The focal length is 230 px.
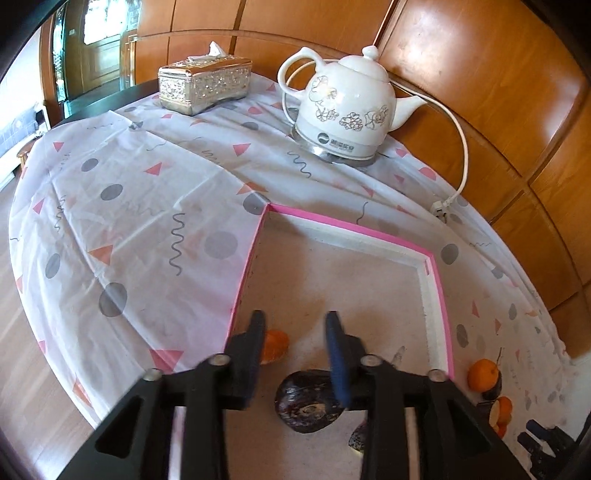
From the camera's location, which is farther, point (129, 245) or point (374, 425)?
point (129, 245)

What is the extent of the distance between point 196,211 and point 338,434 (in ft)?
0.774

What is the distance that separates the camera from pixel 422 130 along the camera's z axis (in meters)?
0.337

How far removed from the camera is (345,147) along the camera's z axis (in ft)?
0.996

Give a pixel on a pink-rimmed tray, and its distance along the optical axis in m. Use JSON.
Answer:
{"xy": [439, 295], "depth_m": 0.193}

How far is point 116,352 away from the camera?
0.396 feet

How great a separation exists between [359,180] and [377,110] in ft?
0.356

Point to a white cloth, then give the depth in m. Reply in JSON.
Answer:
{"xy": [147, 206], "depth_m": 0.201}

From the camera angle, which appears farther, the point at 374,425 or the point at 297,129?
the point at 297,129

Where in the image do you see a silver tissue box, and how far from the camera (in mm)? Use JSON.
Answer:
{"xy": [205, 85], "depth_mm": 299}

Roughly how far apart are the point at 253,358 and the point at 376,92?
0.336 m

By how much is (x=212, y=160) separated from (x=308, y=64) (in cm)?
28.0

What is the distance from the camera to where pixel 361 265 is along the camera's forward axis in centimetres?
21.9

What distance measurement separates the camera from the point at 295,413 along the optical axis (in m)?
0.115

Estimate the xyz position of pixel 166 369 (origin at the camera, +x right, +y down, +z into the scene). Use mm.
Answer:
(-90, 79, 128)

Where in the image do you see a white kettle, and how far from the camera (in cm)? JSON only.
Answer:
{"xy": [347, 110], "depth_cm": 25.6}

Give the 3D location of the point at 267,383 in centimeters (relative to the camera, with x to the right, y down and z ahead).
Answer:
(-1.8, 8.8, 14.1)

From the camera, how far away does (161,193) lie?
214 millimetres

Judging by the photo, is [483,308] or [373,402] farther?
[483,308]

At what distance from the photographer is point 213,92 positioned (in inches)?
12.84

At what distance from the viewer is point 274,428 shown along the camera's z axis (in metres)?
0.124
